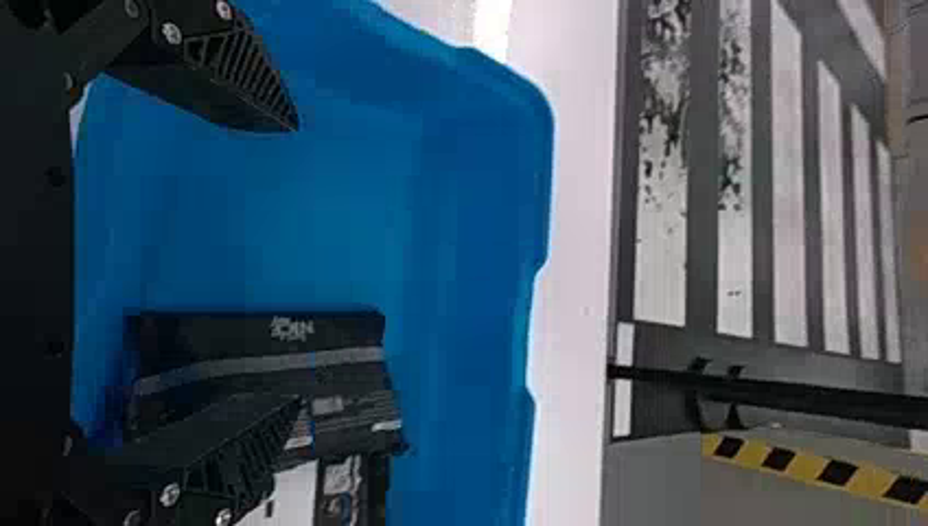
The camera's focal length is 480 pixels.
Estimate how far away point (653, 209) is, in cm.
198.7
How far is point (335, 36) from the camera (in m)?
0.26
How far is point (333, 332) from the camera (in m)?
0.27
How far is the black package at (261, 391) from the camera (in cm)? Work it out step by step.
Physical size ~ 12.7 cm
Endpoints: (134, 391), (392, 391)
Size in the image = 392 - 134 = 258 px
Distance from the camera = focal length * physical size / size in the image = 480 * 12.7 / 258 = 23.6 cm
